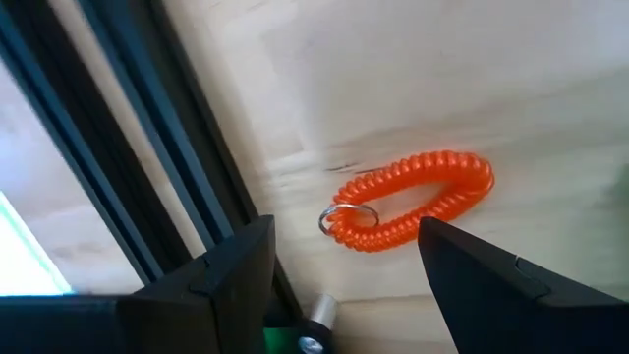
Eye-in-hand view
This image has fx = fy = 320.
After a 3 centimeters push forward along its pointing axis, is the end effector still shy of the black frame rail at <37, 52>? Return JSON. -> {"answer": true}
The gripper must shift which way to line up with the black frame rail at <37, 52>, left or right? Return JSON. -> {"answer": "left"}
